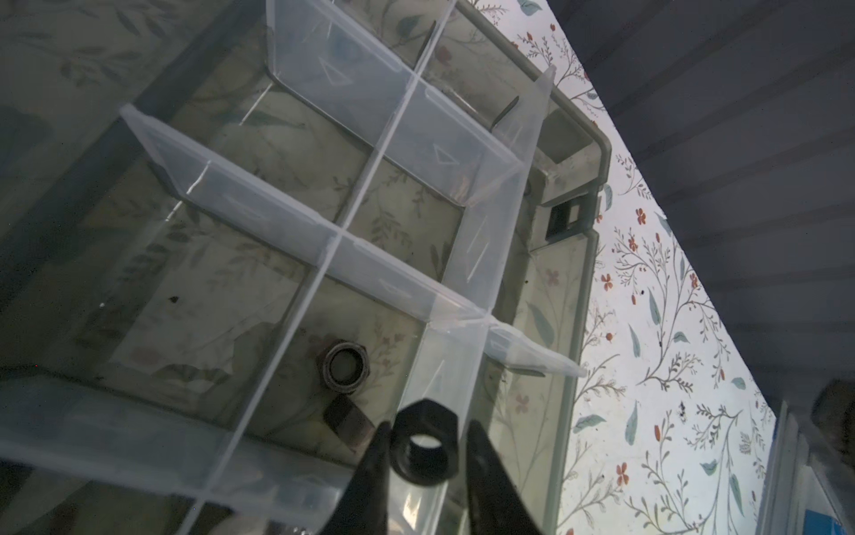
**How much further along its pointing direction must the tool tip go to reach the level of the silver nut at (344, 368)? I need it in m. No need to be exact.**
0.05 m

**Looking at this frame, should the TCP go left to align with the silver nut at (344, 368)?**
yes

